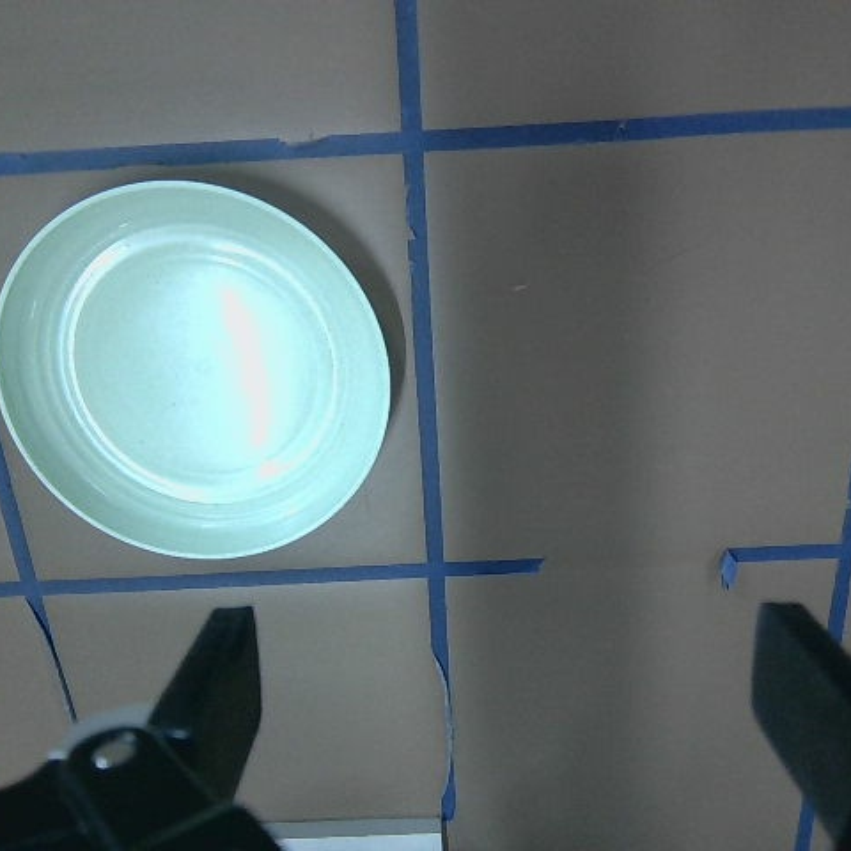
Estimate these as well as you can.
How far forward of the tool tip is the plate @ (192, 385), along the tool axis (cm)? 27.7
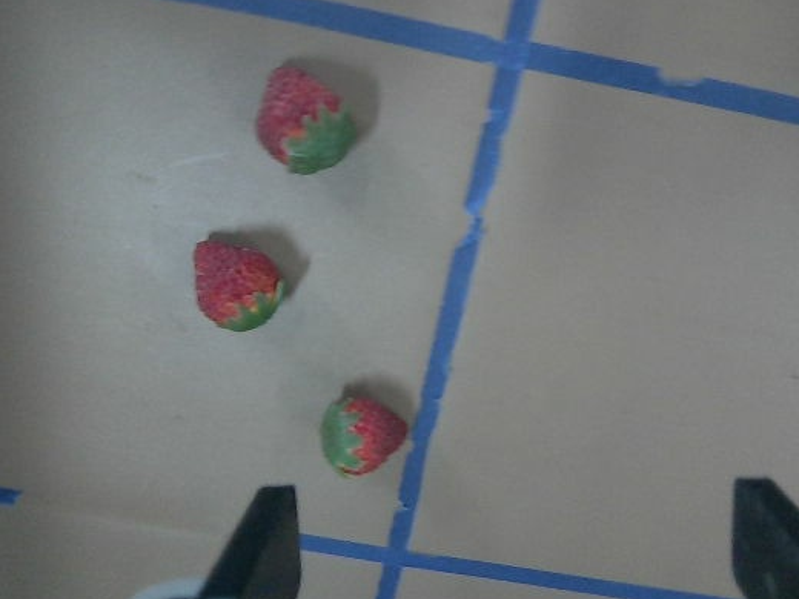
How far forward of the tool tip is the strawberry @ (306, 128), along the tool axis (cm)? 8.4
